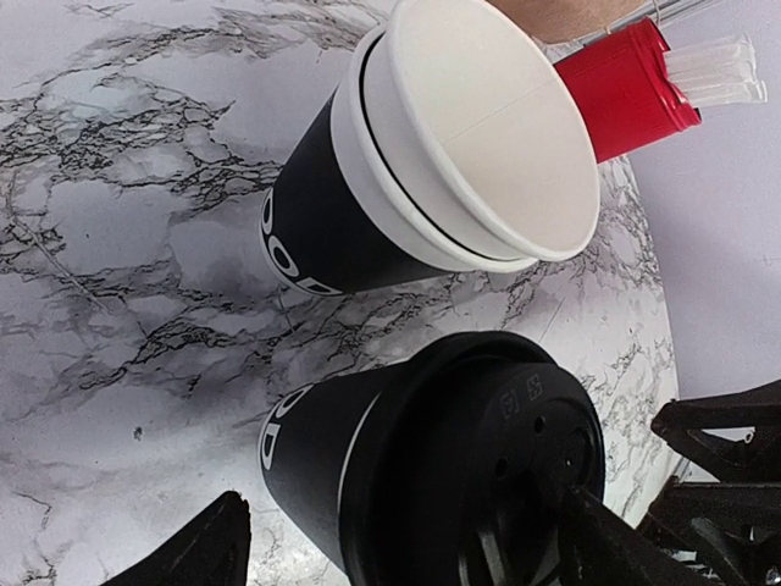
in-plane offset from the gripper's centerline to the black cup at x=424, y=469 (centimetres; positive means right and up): [0.4, 2.4]
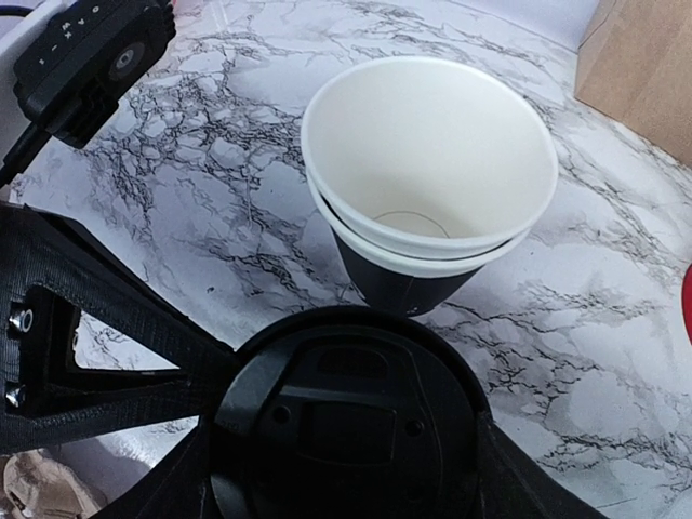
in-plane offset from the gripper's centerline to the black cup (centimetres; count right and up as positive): [4.0, 0.2]
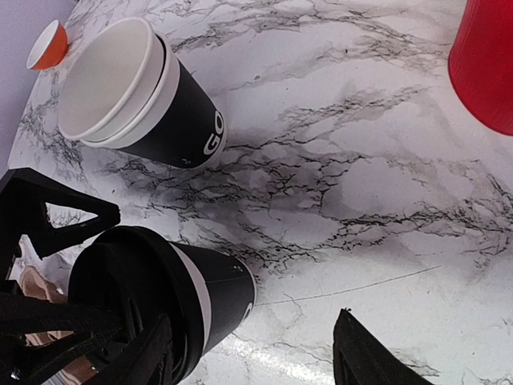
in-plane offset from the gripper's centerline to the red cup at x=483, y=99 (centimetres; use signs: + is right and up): [17.2, 8.4]
